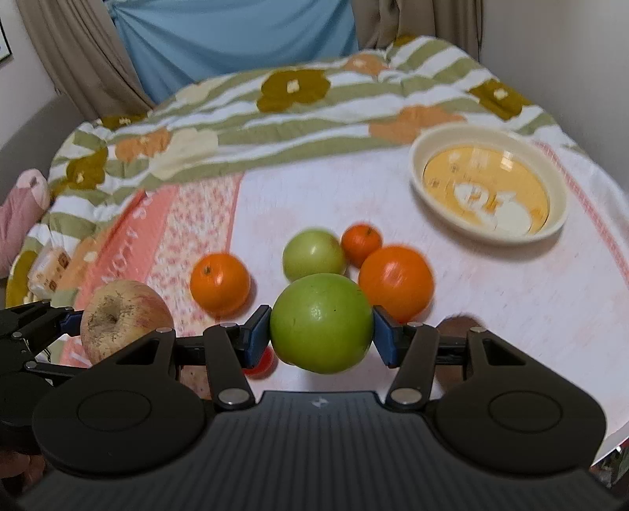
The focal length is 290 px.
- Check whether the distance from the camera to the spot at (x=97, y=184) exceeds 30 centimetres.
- yes
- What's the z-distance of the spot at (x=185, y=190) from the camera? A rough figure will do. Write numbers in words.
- forty centimetres
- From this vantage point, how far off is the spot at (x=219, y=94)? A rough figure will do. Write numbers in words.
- ninety-nine centimetres
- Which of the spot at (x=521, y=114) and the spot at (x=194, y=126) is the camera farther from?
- the spot at (x=194, y=126)
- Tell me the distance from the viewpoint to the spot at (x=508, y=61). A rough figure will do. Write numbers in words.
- ninety-one centimetres
